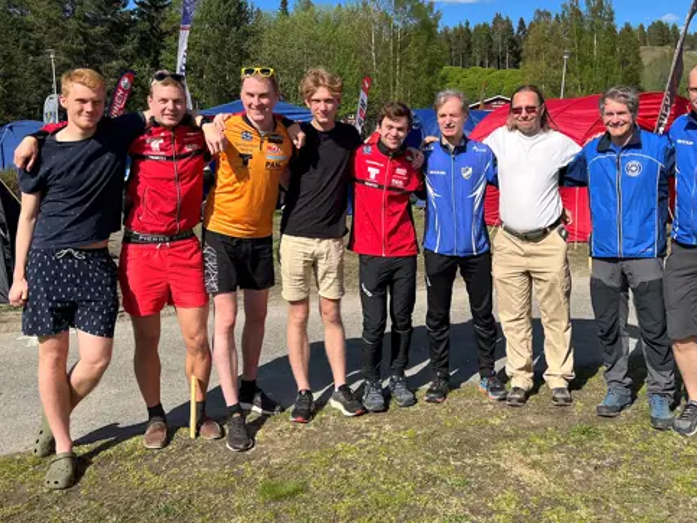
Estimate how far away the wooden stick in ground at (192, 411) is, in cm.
338.5
